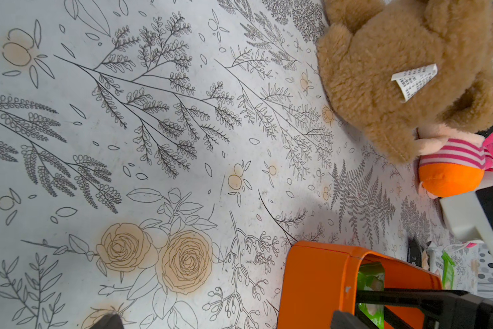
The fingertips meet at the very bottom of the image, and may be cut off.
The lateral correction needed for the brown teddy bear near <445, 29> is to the right.
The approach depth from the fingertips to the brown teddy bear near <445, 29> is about 0.143 m.
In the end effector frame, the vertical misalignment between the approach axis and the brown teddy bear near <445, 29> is 0.115 m up.
